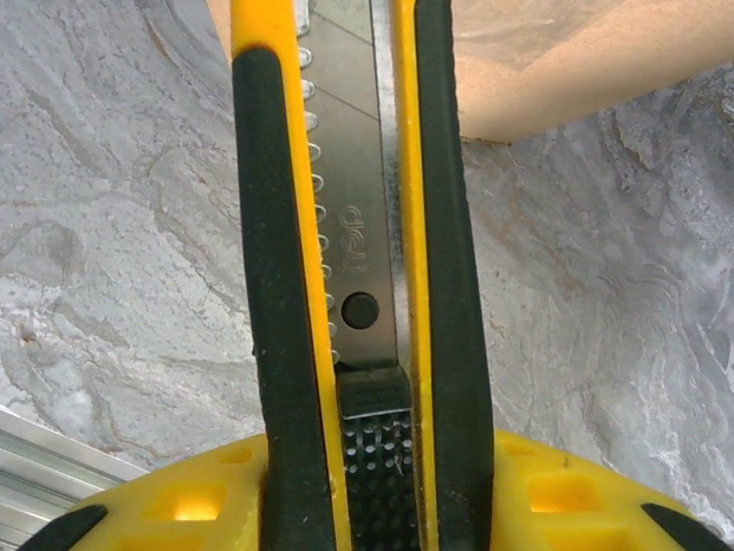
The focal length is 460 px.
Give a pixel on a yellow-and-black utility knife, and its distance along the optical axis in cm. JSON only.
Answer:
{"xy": [359, 232], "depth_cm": 7.6}

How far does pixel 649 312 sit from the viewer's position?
26.9 centimetres

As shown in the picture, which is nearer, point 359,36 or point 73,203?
point 359,36

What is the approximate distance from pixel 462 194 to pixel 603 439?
0.260 m

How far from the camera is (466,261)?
0.233ft

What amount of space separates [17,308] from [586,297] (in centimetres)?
28.7

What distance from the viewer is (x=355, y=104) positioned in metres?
0.074

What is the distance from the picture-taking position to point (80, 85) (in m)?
0.202

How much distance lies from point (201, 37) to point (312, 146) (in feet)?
0.577

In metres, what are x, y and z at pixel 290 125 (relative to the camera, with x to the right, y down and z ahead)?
(-0.011, -0.022, 0.067)

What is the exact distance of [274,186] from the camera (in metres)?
0.066

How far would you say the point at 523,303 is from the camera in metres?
0.253

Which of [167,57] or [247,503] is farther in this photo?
[167,57]

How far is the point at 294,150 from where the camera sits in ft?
0.219

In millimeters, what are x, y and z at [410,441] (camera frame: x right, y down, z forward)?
(7, 27, 76)

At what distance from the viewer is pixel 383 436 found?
0.075 meters

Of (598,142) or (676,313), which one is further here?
(676,313)
